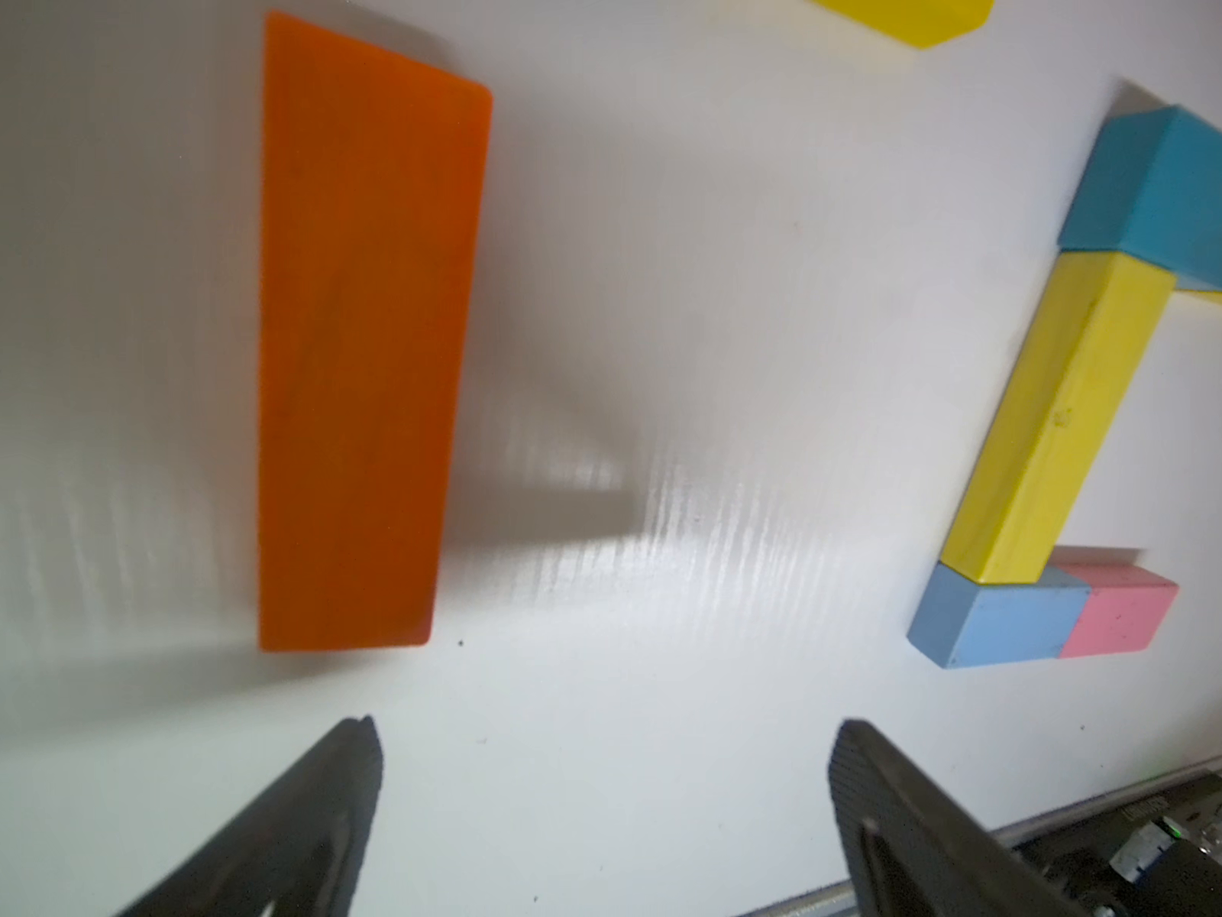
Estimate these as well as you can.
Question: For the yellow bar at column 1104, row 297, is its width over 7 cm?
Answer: no

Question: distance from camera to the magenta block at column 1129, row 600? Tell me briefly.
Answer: Estimated at 18.4 cm.

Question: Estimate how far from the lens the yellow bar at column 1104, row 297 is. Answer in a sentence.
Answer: I'd estimate 13.1 cm.

